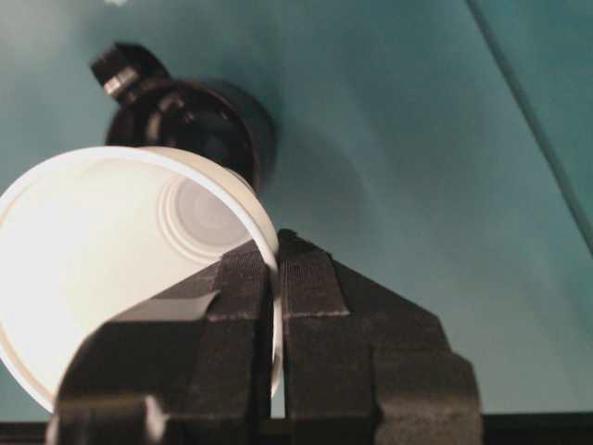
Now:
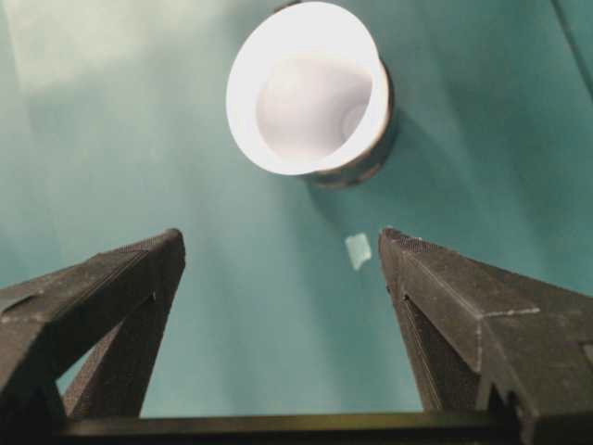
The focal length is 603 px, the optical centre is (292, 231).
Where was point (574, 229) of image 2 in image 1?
[502, 224]
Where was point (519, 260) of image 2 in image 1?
[451, 261]
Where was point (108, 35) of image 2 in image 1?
out of view
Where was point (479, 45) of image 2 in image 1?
[379, 37]
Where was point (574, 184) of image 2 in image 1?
[497, 179]
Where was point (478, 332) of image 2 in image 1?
on the gripper
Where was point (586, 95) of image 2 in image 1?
[501, 80]
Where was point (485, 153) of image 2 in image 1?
[403, 159]
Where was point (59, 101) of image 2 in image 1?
out of view
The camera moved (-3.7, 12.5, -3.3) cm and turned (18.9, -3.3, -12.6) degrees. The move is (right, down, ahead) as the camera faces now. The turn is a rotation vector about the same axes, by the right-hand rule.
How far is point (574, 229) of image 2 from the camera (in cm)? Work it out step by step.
Same point in image 1: (502, 224)
Lens distortion: small
Corrected for the turn = (502, 224) rotated by (-18.9, 3.3, 12.6) degrees = (530, 486)
Shift in y = 486 - 229 = 257 px
Pixels from centre = 486 - 231 = 255 px
Depth = (focal length * move down - pixels from centre * move ahead) / shift = (603 * 12.5 - 255 * (-3.3)) / 257 = (7537.5 - (-841.5)) / 257 = 8379 / 257 = 32.6 cm
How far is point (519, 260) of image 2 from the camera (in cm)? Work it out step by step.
Same point in image 1: (451, 261)
Lens distortion: small
Corrected for the turn = (451, 261) rotated by (-18.9, 3.3, 12.6) degrees = (469, 516)
Shift in y = 516 - 260 = 256 px
Pixels from centre = 516 - 231 = 285 px
Depth = (focal length * move down - pixels from centre * move ahead) / shift = (603 * 12.5 - 285 * (-3.3)) / 256 = (7537.5 - (-940.5)) / 256 = 8478 / 256 = 33.1 cm
